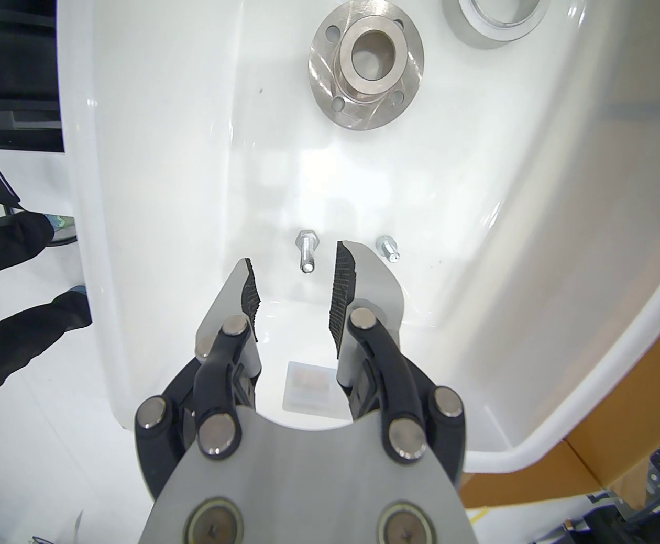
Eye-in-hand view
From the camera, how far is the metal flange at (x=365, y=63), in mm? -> Its depth is about 119 millimetres.
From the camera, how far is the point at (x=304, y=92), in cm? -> I'd say 12.7 centimetres.
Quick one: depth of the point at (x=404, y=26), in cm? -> Depth: 11.0 centimetres.
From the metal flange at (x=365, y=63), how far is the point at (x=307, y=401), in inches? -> ~6.7 inches
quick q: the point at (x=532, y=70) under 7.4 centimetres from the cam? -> No
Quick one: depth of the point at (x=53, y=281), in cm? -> 86.6 centimetres from the camera.
